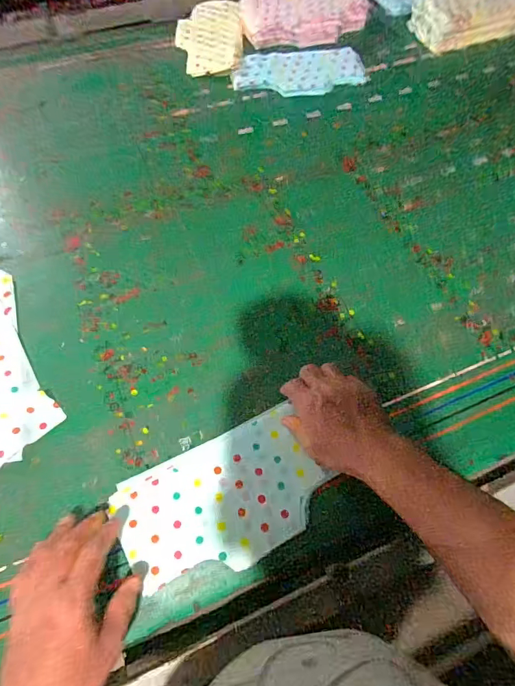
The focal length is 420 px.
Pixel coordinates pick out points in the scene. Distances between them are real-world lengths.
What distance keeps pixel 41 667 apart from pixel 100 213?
25.08 inches

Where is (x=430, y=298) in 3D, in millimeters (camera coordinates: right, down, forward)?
(274, -70, 666)

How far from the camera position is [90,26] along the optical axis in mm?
1066

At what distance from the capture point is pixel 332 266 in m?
0.695

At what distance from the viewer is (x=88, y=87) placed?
910mm

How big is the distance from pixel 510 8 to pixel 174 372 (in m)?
1.264

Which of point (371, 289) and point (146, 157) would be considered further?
point (146, 157)

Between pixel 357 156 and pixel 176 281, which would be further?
pixel 357 156

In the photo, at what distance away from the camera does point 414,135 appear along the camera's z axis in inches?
34.47

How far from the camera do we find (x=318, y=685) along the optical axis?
303mm

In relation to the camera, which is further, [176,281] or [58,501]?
[176,281]

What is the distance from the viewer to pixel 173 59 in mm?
965

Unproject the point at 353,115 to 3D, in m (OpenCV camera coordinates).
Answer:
(0.206, -0.492, 0.907)

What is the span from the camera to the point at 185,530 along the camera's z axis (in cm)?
48.3

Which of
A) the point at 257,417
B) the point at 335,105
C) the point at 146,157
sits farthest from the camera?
the point at 335,105

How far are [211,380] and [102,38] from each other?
3.159 feet

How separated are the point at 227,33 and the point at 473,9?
60.5 cm

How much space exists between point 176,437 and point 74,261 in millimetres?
345

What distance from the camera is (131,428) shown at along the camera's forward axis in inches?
21.55

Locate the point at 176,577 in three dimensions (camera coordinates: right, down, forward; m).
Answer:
(-0.089, 0.259, 0.464)

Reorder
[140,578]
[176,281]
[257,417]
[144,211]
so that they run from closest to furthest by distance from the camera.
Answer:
[140,578] → [257,417] → [176,281] → [144,211]

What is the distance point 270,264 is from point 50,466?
1.403 feet

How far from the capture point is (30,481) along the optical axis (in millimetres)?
515
